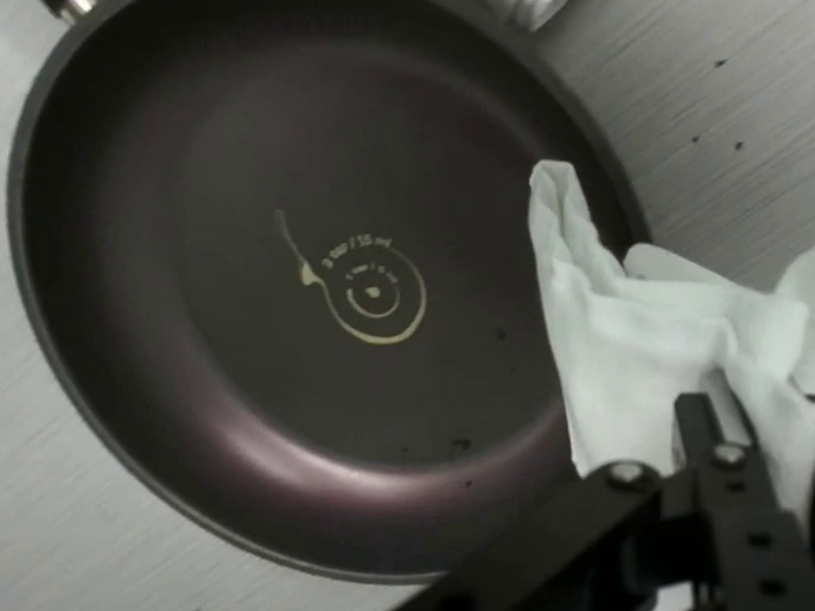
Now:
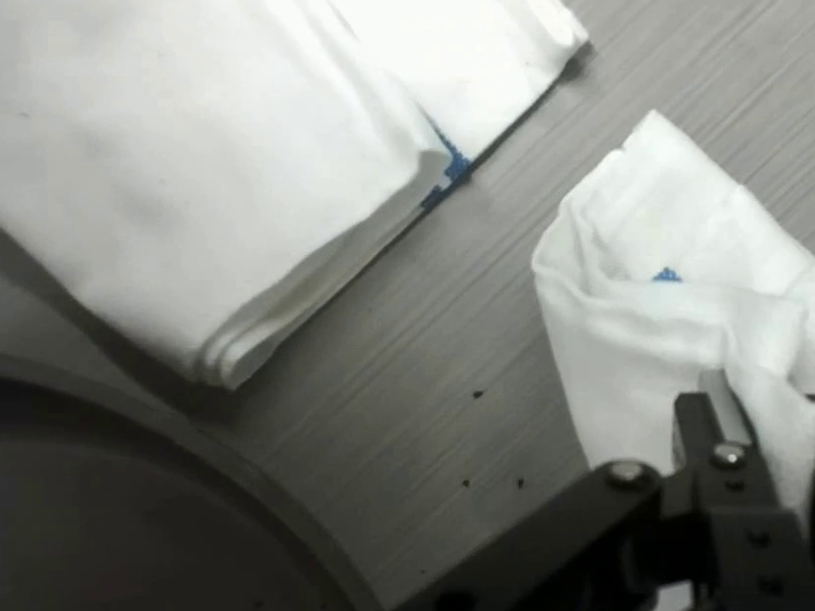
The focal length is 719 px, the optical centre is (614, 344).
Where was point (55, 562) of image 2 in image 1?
[379, 155]
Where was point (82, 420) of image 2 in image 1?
[406, 42]
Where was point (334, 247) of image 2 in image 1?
out of view
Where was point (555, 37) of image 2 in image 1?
out of view
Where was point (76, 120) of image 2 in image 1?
out of view
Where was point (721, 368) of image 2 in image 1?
moved
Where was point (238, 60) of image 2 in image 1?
out of view
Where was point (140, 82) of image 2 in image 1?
out of view
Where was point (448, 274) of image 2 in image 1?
out of view
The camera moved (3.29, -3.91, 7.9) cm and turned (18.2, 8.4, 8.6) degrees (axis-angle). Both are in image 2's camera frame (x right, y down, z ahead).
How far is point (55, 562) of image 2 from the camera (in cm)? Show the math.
Same point in image 1: (379, 155)
Lens distortion: small
Without the rotation = (379, 155) rotated by (-18.2, -8.4, -8.6) degrees = (253, 429)
Disparity in x = 253 - 55 = 198 px
Pixels from centre = 253 - 614 = -361 px
Depth = (focal length · move right - pixels from centre · move ahead) / disparity = (719 · 3.29 - (-361) · 7.9) / 198 = (2365.51 - (-2851.9)) / 198 = 5217.41 / 198 = 26.4 cm
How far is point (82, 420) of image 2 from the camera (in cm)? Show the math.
Same point in image 1: (406, 42)
Lens distortion: small
Without the rotation = (406, 42) rotated by (-18.2, -8.4, -8.6) degrees = (279, 317)
Disparity in x = 279 - 82 = 197 px
Pixels from centre = 279 - 614 = -335 px
Depth = (focal length · move right - pixels from centre · move ahead) / disparity = (719 · 3.29 - (-335) · 7.9) / 197 = (2365.51 - (-2646.5)) / 197 = 5012.01 / 197 = 25.4 cm
